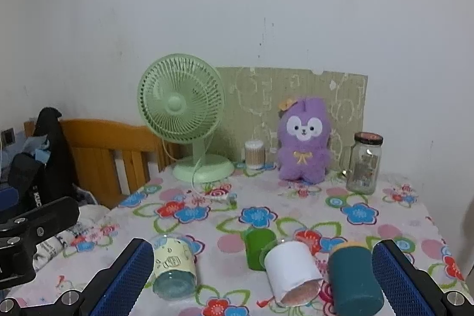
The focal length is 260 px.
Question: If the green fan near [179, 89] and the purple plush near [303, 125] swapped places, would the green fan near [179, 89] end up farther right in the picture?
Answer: yes

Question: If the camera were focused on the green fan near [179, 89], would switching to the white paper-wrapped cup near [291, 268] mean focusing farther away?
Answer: no

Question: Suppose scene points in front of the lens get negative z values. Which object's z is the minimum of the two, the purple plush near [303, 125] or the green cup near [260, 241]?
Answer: the purple plush

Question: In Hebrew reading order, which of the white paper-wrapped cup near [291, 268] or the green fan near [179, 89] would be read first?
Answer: the white paper-wrapped cup

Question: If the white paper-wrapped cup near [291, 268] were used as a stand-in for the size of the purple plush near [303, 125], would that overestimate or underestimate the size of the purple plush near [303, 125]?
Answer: underestimate

